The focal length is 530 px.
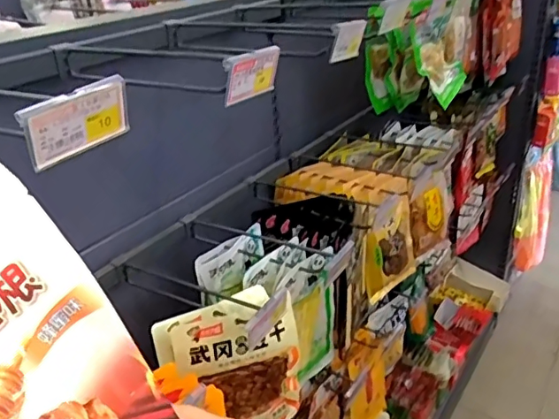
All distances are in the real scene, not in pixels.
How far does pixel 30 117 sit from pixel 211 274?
1.751 feet

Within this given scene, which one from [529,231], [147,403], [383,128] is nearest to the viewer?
[147,403]

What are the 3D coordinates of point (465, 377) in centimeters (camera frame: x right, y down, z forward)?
(59.0, 53.4, 168.8)

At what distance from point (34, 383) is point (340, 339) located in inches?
29.68

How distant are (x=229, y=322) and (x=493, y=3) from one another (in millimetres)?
1001

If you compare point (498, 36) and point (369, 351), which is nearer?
point (369, 351)

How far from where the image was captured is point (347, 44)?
0.627 m

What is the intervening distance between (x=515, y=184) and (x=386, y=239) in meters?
0.798

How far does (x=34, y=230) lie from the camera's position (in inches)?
10.64

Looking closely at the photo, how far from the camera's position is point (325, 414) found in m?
1.037

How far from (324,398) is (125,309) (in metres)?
0.409

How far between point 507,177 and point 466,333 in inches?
19.56

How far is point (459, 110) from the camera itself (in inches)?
52.15

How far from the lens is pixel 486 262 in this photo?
1.872 m

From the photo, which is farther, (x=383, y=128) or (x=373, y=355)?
(x=383, y=128)

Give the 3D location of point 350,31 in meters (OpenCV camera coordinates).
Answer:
(0.083, -0.208, 0.621)

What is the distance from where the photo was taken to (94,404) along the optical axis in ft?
0.880

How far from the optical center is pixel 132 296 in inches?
34.31

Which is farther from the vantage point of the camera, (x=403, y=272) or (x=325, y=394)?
(x=403, y=272)

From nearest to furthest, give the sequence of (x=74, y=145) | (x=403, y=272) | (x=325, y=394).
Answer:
(x=74, y=145) < (x=325, y=394) < (x=403, y=272)

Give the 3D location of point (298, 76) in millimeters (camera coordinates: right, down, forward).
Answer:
(40, -281, 1125)

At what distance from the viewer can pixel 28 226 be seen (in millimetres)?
270

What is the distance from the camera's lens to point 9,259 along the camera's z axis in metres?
0.259
